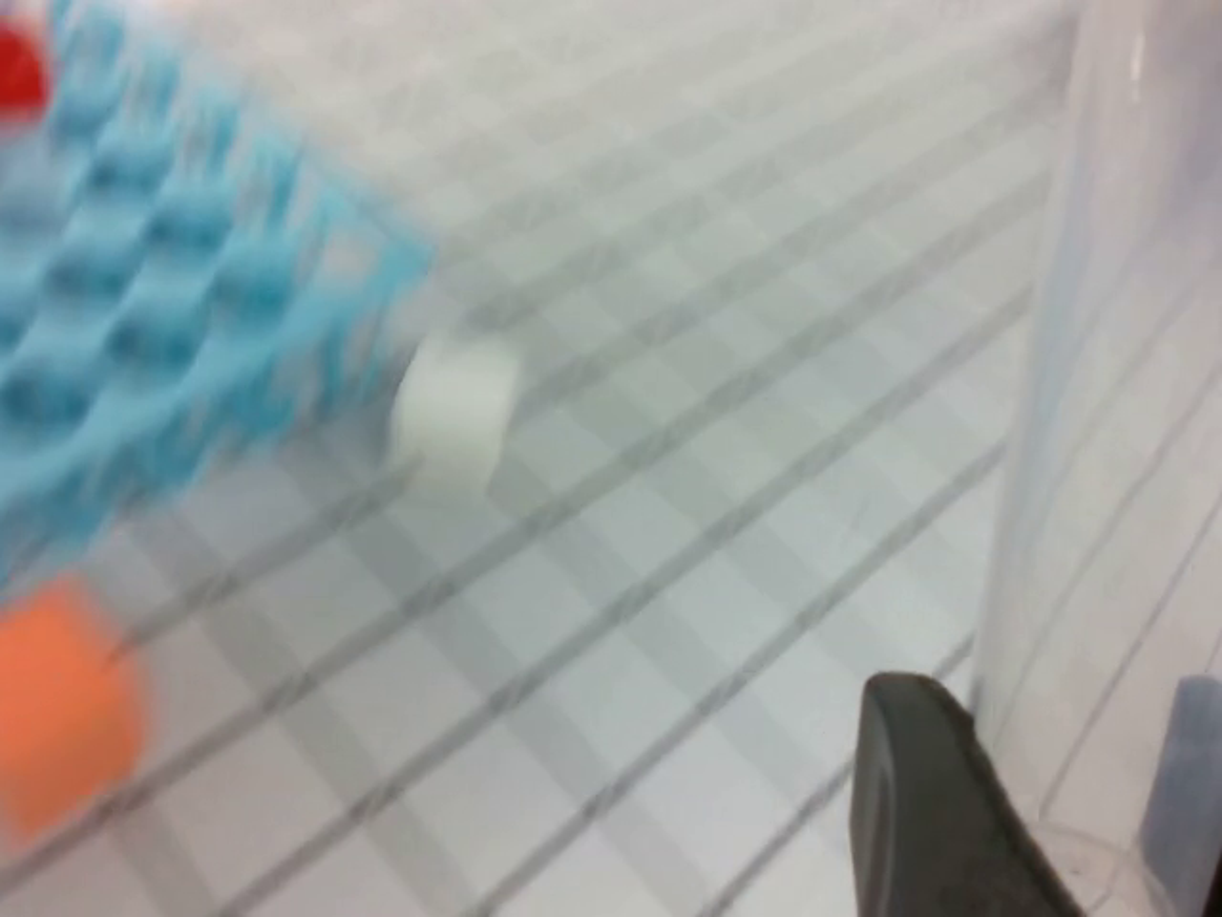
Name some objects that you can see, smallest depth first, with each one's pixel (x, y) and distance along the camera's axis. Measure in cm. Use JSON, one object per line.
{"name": "orange cube", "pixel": [73, 713], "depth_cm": 27.3}
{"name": "red cap", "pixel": [23, 71], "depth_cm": 31.5}
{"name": "white plastic cap", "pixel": [453, 405], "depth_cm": 37.2}

